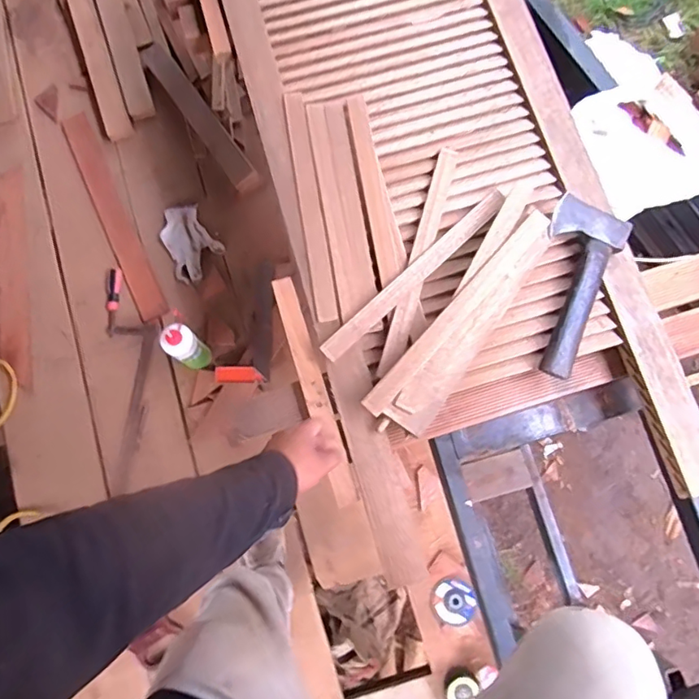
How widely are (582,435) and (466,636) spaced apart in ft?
3.449

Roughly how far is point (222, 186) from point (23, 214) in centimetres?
50.9

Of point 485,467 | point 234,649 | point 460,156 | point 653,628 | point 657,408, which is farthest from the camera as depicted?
point 653,628

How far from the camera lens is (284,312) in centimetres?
82.5

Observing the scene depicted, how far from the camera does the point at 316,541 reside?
3.919 feet

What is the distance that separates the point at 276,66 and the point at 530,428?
746mm

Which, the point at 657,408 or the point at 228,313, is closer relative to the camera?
the point at 657,408

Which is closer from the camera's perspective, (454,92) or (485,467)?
(454,92)

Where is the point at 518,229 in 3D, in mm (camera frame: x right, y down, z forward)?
(254, -181, 794)

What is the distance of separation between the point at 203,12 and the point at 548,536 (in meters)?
1.301

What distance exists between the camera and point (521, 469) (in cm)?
121.9

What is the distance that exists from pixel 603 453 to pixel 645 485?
16.9cm

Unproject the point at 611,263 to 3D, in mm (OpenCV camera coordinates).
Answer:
(402, -132, 808)

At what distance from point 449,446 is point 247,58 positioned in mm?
739

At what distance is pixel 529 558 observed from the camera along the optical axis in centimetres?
183.2

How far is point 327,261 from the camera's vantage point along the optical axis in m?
0.824

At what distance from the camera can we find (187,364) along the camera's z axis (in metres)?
1.219

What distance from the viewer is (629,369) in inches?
32.02

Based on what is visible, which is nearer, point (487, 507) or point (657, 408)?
point (657, 408)

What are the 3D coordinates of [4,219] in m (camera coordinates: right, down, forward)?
(-0.867, -0.328, 1.323)

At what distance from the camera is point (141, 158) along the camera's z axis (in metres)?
1.352

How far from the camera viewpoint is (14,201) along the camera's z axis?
1.336m

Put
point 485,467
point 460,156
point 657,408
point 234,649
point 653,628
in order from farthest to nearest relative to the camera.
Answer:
point 653,628 > point 485,467 > point 460,156 > point 657,408 > point 234,649
